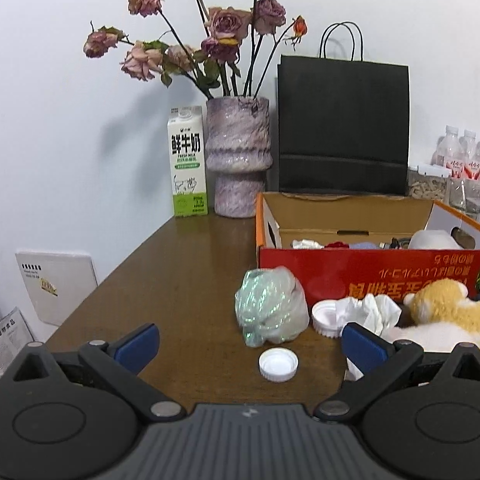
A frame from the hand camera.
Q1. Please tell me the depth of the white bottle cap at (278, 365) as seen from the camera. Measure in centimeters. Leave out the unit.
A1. 21

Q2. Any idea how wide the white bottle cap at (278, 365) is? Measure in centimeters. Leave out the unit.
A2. 3

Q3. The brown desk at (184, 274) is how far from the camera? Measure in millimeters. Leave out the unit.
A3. 374

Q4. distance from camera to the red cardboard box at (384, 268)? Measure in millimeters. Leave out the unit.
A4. 260

